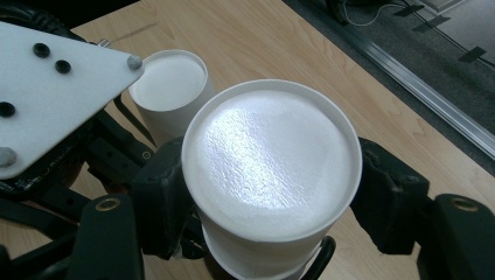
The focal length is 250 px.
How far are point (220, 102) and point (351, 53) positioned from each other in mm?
1269

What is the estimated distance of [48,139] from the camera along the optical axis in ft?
0.253

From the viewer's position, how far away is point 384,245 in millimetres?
73

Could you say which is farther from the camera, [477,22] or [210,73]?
[477,22]

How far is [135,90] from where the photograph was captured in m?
0.170

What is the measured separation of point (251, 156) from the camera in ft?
0.263

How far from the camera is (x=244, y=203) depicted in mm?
73

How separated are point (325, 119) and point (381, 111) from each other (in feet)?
0.928

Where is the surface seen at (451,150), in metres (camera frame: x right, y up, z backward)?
(0.241, -0.013, -0.298)

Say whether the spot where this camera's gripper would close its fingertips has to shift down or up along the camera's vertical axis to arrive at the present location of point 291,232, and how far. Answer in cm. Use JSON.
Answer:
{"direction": "down", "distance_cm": 1.8}

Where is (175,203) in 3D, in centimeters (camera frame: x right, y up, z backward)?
(-2.1, -1.9, -7.4)

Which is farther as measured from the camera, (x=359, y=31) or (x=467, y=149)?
(x=359, y=31)

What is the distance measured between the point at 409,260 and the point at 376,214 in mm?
229

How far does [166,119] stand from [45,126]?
0.297 ft

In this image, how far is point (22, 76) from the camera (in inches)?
3.04

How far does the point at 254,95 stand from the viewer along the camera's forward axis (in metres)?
0.092

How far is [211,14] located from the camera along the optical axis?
1.400ft

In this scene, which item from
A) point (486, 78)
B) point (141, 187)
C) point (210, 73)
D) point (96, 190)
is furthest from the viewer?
point (486, 78)

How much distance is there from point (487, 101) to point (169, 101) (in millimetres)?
1337

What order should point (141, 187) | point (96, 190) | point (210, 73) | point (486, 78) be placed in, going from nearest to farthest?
1. point (141, 187)
2. point (96, 190)
3. point (210, 73)
4. point (486, 78)

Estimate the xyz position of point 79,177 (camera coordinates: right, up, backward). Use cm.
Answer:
(-19.9, -4.5, -30.0)

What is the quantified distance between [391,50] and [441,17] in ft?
1.205

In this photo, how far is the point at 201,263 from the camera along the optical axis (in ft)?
0.830

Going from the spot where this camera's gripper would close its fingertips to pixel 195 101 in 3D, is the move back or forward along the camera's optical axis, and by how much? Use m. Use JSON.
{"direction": "forward", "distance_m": 0.056}

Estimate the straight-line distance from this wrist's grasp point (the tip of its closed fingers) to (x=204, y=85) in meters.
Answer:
0.083

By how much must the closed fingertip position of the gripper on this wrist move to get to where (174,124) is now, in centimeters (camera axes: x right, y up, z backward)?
(-5.7, 1.7, -5.8)
